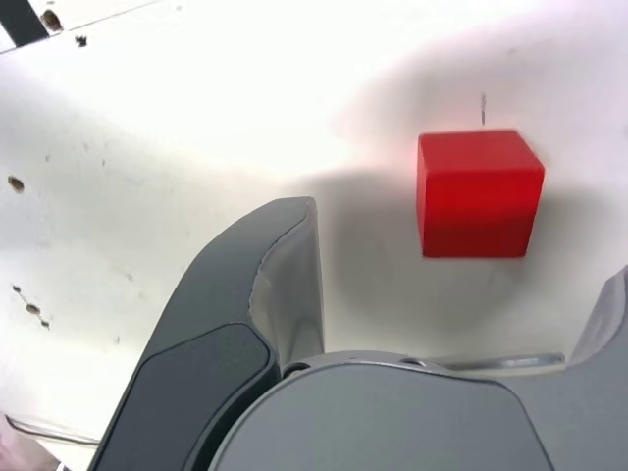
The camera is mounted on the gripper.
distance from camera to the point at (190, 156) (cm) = 19.3
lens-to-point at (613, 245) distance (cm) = 18.3
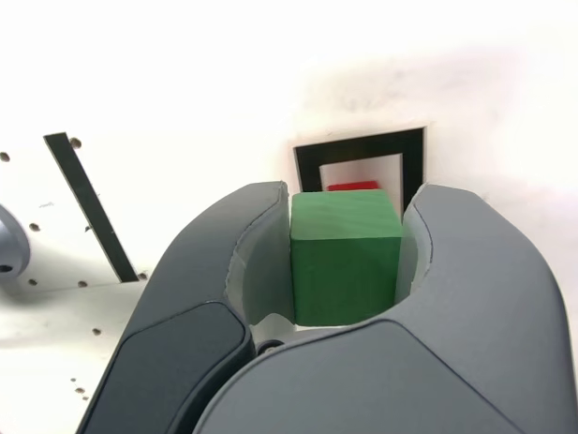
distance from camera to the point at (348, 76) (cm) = 25.2
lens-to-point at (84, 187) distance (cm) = 30.2
